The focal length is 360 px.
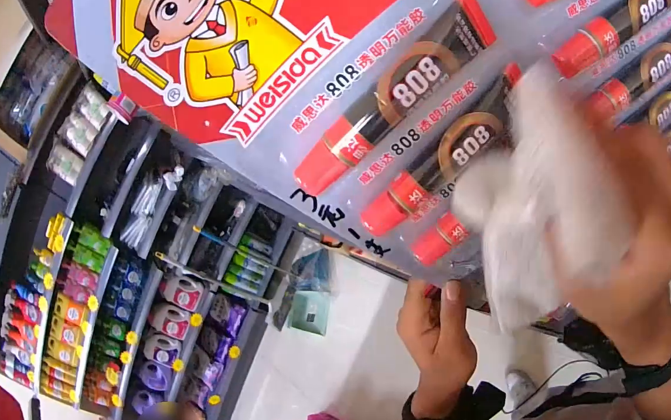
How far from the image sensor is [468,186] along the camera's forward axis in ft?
0.527

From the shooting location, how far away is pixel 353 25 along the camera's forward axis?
12.7 cm

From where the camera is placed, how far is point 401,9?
12.4 centimetres

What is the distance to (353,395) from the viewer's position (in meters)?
1.673

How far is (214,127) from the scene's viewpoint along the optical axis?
0.465 ft

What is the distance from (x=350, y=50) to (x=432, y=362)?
232 millimetres

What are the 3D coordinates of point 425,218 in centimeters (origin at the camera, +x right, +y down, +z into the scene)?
(5.1, 0.5, 20.0)

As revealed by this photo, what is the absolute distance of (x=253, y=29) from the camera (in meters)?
0.120

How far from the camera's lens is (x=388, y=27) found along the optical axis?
5.05 inches

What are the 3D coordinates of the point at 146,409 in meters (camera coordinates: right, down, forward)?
(-1.290, 1.266, 1.828)

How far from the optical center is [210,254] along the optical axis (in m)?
2.346

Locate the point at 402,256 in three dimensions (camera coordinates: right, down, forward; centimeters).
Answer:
(3.9, 2.8, 21.1)

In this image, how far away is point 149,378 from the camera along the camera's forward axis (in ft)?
6.072
